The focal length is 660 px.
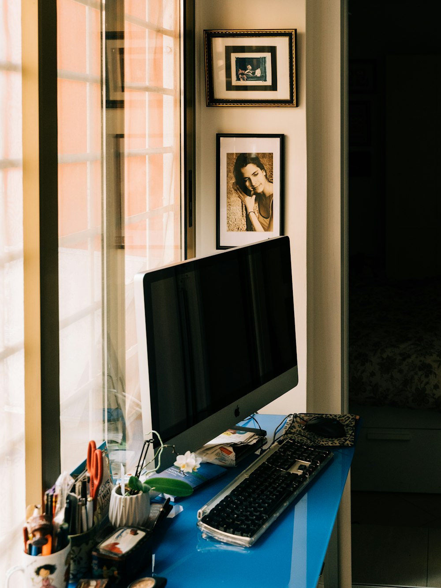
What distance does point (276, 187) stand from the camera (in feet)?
7.32

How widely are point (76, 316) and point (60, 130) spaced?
0.39 meters

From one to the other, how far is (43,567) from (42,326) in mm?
421

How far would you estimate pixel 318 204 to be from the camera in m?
2.29

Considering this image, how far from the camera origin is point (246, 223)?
226 cm

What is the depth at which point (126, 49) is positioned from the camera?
165cm

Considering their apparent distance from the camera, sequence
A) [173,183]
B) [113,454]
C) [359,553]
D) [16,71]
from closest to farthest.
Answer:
[16,71]
[113,454]
[173,183]
[359,553]

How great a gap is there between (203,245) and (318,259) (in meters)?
0.40

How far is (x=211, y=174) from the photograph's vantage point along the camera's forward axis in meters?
2.29

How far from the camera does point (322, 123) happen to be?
2256 millimetres

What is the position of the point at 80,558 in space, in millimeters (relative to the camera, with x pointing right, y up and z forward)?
(-243, -461, 1149)

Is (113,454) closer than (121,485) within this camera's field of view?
No

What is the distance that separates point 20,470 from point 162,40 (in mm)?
1297

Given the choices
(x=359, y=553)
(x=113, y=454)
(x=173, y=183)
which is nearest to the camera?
(x=113, y=454)

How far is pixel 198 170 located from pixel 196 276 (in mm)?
917

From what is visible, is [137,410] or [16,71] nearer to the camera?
[16,71]

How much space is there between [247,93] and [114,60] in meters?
0.72

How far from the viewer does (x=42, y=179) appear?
1217 millimetres

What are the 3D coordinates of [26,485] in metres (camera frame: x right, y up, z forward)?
(-0.37, -0.37, 1.26)

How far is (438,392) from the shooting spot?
295 cm

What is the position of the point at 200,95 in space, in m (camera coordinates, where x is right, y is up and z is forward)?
(-0.07, 0.68, 2.24)

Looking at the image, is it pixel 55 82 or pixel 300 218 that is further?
pixel 300 218

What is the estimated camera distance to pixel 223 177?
2.27 metres
